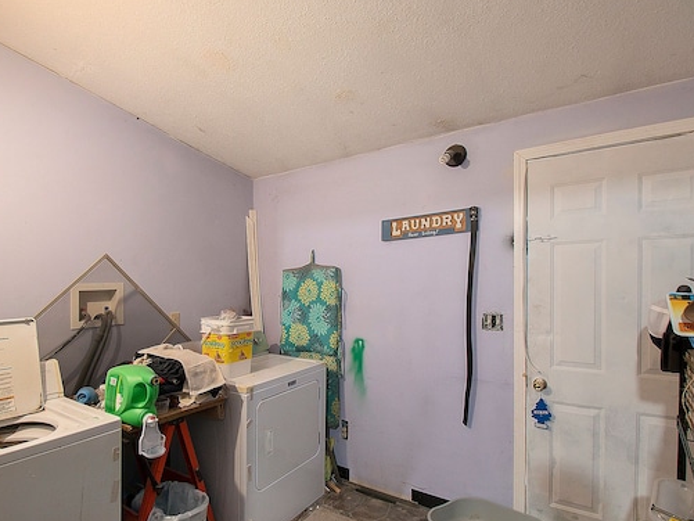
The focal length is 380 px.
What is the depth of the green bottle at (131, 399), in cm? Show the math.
Edge pixels: (132, 363), (132, 427)
Actual size ≈ 27.7 cm
Size in the image = 427 - 363 = 64 px
Distance = focal length · actual size / size in the image = 380 · 27.7 / 64 = 164.5 cm
